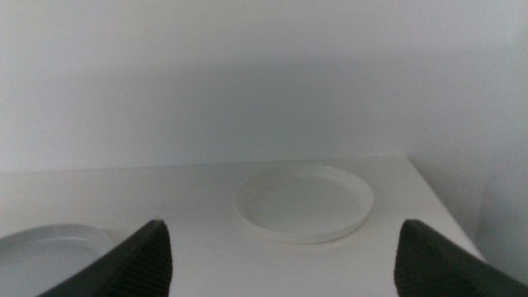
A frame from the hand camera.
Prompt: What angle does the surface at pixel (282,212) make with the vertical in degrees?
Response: 90

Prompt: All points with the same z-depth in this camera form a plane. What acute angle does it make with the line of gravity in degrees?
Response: 22

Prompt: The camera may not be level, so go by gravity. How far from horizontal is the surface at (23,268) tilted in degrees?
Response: 1

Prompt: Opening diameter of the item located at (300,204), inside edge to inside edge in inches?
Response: 6.8

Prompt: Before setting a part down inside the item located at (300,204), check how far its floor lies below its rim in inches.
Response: 0.6

